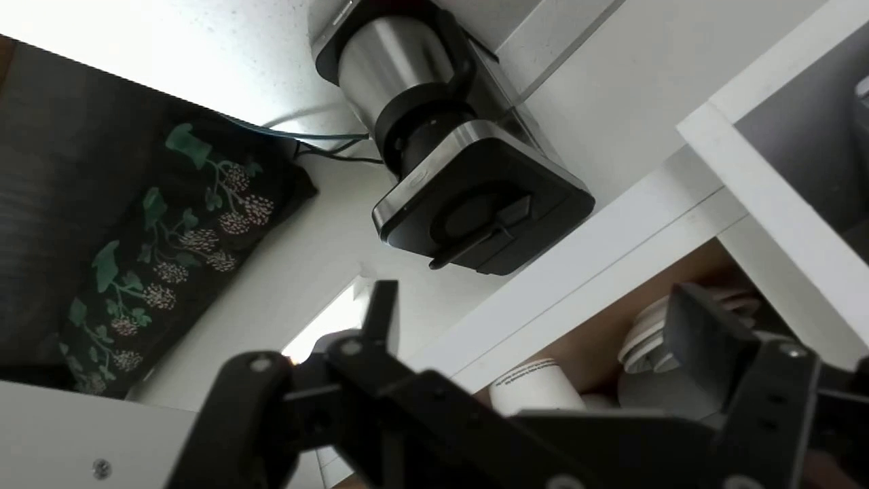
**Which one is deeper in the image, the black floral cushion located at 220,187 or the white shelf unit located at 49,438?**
The black floral cushion

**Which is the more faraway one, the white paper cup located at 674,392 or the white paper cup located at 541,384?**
The white paper cup located at 674,392

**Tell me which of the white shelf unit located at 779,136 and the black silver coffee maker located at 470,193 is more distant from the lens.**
The black silver coffee maker

